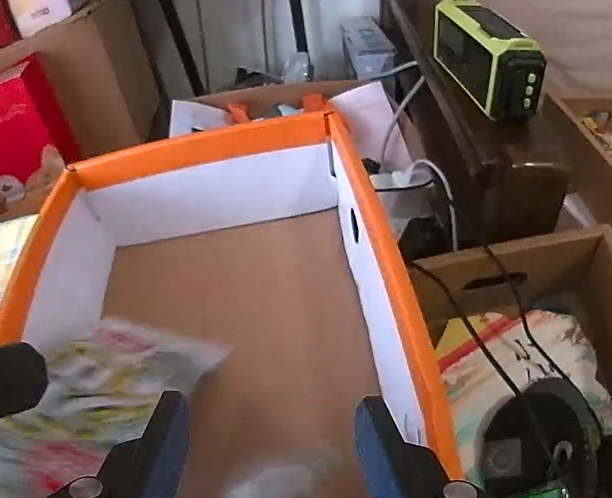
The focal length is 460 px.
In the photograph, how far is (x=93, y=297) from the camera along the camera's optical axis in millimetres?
265

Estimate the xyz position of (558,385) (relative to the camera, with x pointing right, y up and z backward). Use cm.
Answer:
(22.7, -11.5, -34.8)

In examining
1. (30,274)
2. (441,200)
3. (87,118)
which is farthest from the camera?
(87,118)

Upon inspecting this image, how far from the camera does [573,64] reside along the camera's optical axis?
0.619 metres

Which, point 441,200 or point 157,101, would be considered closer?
point 441,200

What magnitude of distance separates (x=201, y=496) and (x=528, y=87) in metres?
0.423

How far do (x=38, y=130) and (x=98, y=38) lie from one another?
0.160m

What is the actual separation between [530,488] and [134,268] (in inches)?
14.18

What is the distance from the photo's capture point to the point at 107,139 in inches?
27.02

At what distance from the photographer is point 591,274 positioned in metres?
0.380

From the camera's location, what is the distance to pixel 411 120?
0.673 m

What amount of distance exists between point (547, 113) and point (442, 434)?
60.9cm

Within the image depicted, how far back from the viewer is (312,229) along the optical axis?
0.300 m

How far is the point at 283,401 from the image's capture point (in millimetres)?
219

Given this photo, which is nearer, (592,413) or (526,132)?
(592,413)

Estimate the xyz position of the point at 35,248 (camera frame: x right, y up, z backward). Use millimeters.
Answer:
(-149, 3, -220)

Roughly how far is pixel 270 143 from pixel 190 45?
0.669 metres

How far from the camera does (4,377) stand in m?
0.096

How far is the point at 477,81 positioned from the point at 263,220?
0.899 feet

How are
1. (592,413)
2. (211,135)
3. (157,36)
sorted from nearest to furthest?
1. (211,135)
2. (592,413)
3. (157,36)

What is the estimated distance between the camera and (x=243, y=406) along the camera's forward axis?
21.9 centimetres

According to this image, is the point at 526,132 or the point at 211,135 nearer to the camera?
the point at 211,135

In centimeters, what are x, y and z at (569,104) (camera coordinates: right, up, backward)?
(41.4, 23.1, -60.5)
